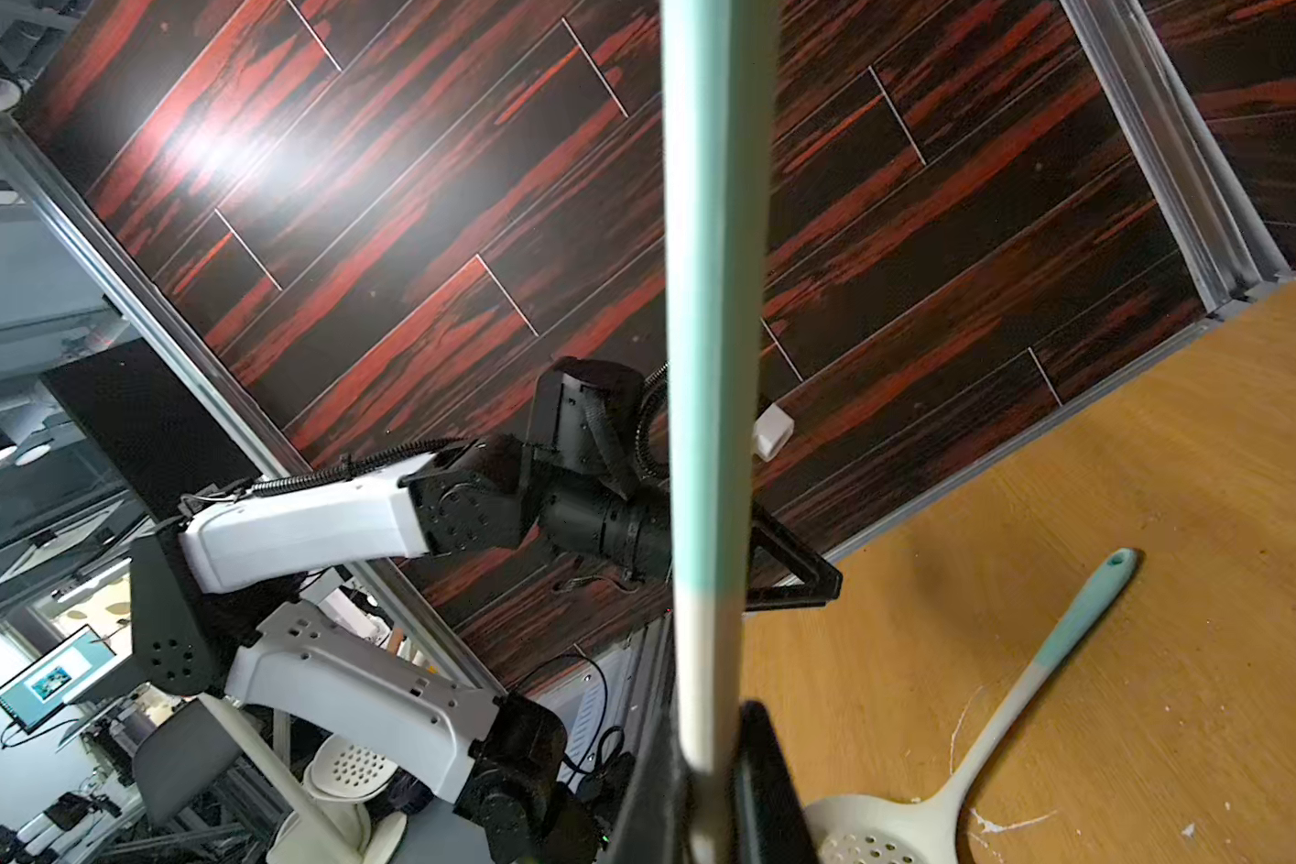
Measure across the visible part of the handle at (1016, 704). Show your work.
True size ≈ 21.1 cm
Edge pixels: (945, 802), (1130, 548)
Size in pixels = √((1130 − 945)² + (802 − 548)²) = 314 px
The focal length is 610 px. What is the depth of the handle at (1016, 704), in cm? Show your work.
Depth = focal length × true size / size in pixels = 610 × 21.1 / 314 = 41.0 cm
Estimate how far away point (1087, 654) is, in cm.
40.2
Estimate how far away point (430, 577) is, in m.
0.850
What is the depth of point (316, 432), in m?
0.800
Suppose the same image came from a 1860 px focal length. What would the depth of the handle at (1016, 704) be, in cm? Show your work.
Depth = focal length × true size / size in pixels = 1860 × 21.1 / 314 = 125.0 cm
